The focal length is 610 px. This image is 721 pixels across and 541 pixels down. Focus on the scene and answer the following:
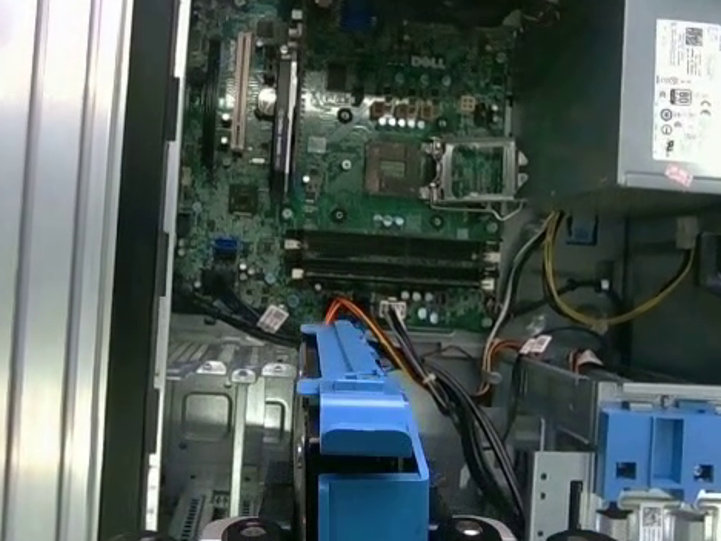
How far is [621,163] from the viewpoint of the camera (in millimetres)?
338

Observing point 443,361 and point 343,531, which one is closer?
point 343,531

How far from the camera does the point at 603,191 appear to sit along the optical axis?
1.191 ft

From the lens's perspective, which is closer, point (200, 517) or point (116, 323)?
point (116, 323)

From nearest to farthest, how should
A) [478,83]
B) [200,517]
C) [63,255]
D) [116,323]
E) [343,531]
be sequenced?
[343,531] < [116,323] < [200,517] < [63,255] < [478,83]

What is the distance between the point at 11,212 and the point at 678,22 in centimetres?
45.5

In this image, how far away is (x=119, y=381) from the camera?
0.922ft

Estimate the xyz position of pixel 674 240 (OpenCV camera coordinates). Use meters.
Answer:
(0.217, -0.021, 0.439)

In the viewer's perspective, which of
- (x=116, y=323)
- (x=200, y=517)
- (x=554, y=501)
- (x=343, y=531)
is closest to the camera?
(x=343, y=531)

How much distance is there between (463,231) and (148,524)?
0.299 m

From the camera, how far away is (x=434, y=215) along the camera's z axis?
468 millimetres

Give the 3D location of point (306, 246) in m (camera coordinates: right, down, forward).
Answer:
(-0.040, -0.017, 0.443)

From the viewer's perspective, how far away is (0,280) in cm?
43.3

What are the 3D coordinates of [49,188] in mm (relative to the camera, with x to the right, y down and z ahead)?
(-234, -62, 439)

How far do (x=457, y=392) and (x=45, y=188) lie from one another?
33.3 cm

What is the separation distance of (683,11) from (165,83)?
28.2 cm

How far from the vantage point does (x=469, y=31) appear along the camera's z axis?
472 millimetres

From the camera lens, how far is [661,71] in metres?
0.342

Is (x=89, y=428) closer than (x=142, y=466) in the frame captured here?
No

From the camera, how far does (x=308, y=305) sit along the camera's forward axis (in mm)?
448

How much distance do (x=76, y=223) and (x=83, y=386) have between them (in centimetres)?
12.3

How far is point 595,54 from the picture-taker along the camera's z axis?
1.203ft

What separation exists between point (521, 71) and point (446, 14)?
9.2cm
